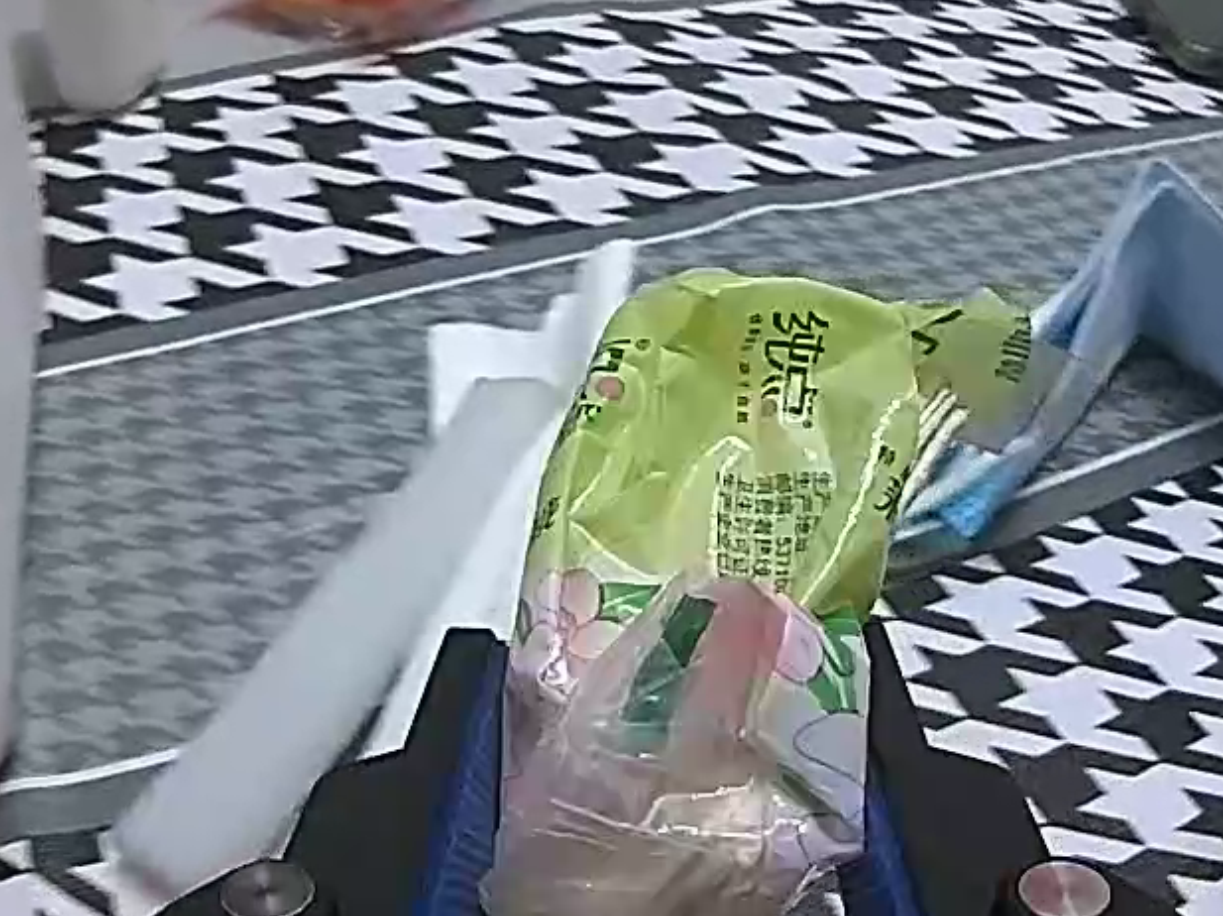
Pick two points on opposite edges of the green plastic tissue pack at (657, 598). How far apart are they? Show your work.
True size ~ 3.2 cm
Opposite edges: (527, 547), (867, 680)
Size in pixels = sqrt((867 - 527)**2 + (680 - 547)**2) = 365 px
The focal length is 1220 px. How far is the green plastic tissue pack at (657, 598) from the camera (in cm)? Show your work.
Depth = focal length * true size / size in pixels = 1220 * 3.2 / 365 = 10.7 cm
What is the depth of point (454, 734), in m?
0.10
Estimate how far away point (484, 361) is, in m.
0.25
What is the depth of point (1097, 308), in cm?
22.3
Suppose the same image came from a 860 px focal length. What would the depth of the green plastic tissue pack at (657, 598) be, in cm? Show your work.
Depth = focal length * true size / size in pixels = 860 * 3.2 / 365 = 7.5 cm
